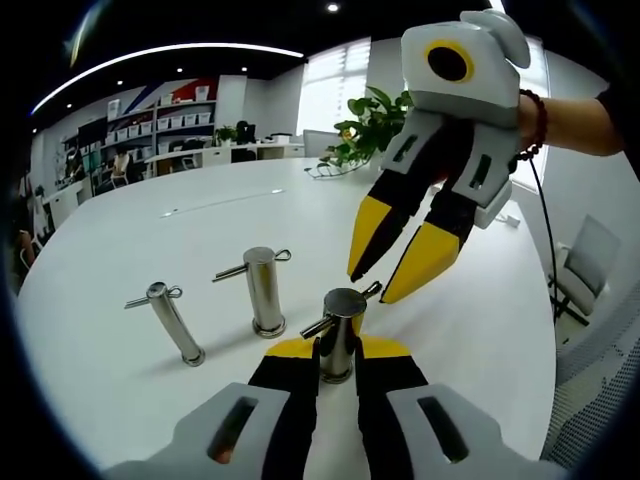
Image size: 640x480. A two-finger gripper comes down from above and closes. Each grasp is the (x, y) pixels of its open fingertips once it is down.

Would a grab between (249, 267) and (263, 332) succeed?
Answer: Yes

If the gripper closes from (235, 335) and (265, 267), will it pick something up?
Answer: Yes

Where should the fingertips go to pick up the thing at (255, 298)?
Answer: [[230, 290], [288, 283]]

